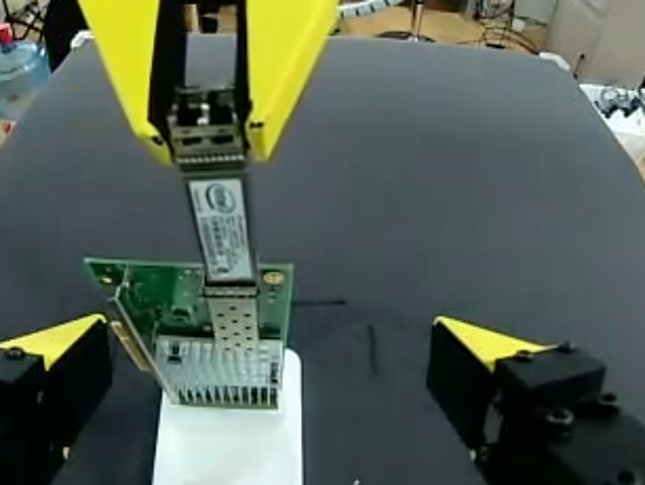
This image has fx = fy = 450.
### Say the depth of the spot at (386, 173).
The spot at (386, 173) has a depth from the camera of 37.8 centimetres.

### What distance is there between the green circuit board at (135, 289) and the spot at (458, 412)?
distance from the green circuit board at (135, 289) to the spot at (458, 412) is roughly 10.3 centimetres

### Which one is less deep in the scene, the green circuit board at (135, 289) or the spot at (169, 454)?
Comparing how far the green circuit board at (135, 289) and the spot at (169, 454) are from the camera, the nearer is the green circuit board at (135, 289).

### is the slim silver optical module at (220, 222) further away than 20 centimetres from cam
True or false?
False

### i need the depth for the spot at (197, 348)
The picture puts the spot at (197, 348) at a depth of 16.6 centimetres.

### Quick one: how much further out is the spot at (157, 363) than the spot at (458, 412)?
Relative to the spot at (458, 412), the spot at (157, 363) is further back by 7.4 centimetres.

